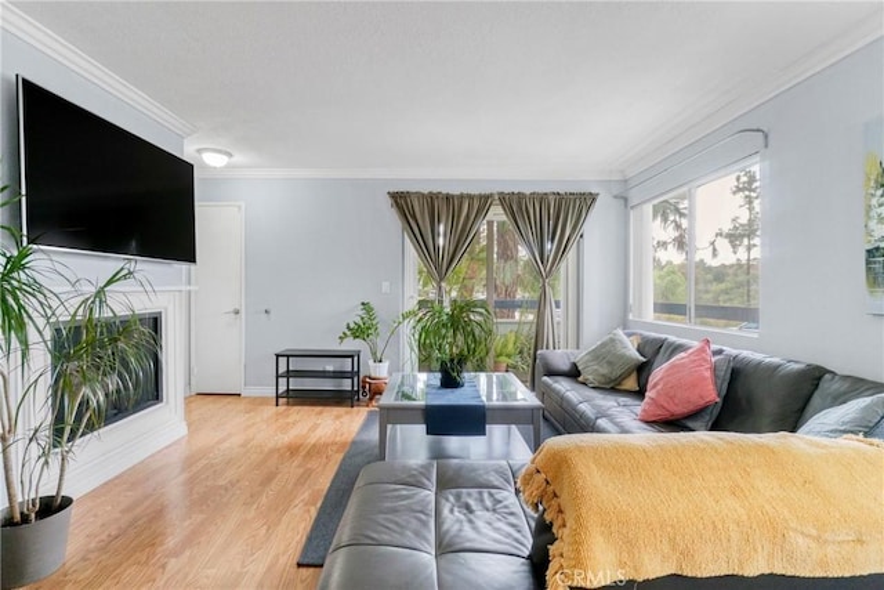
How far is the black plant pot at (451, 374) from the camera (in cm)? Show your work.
Opposite edges: (451, 360), (451, 388)
Actual span: about 19.7 cm
Span in the image = 388 - 360 = 28 px
Focal length: about 420 px
Depth = focal length * actual span / span in the image = 420 * 19.7 / 28 = 295.5 cm
